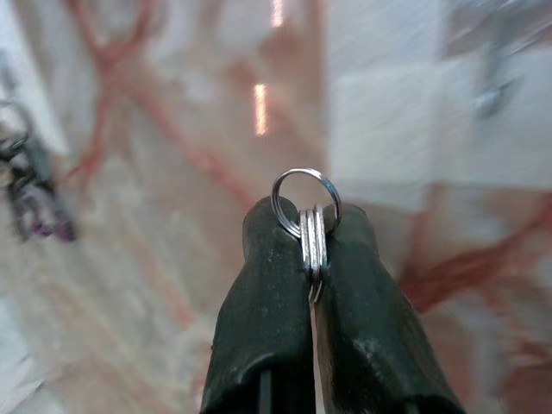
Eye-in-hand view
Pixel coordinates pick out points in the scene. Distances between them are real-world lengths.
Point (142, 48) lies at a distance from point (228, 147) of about 61 millimetres.
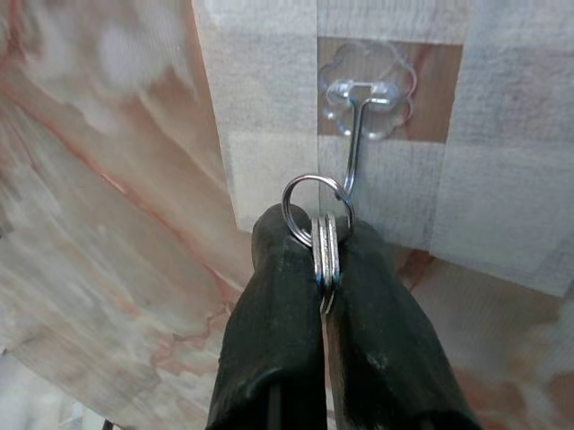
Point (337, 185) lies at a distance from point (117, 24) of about 81 millimetres.
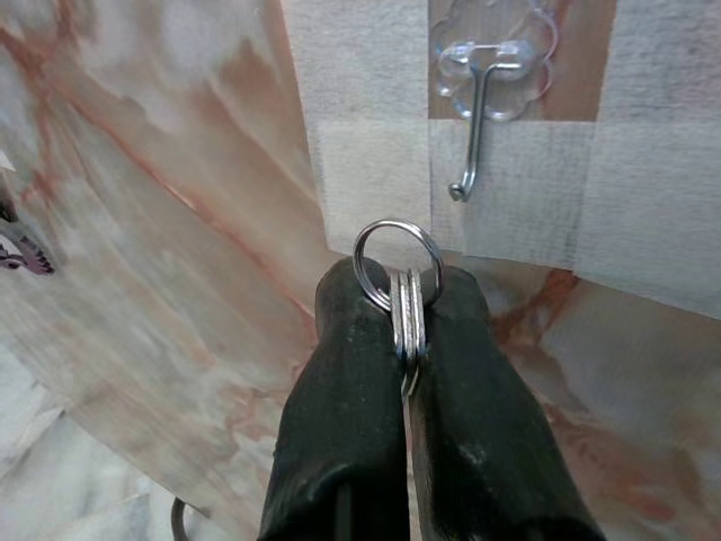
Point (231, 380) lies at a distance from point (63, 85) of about 159 millimetres.
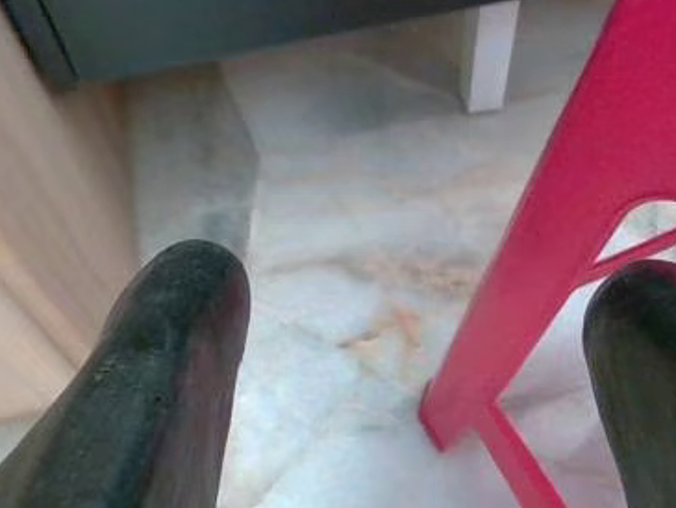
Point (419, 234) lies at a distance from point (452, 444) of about 217 millimetres.
